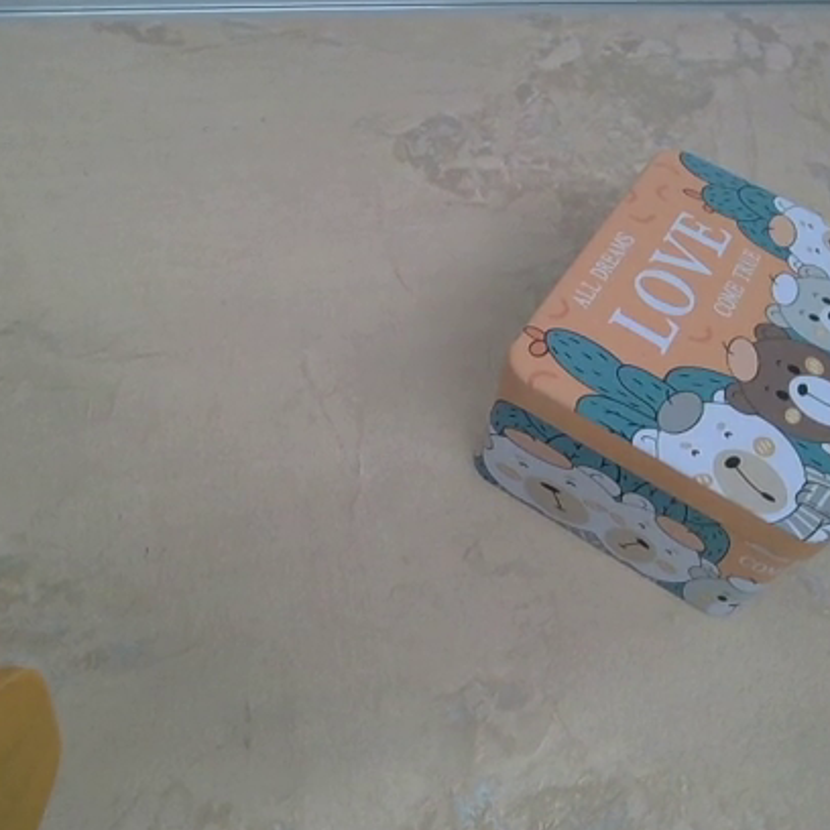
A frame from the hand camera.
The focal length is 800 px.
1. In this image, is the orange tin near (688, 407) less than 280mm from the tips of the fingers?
yep
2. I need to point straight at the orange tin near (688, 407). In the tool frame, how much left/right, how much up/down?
right: 90mm and down: 54mm
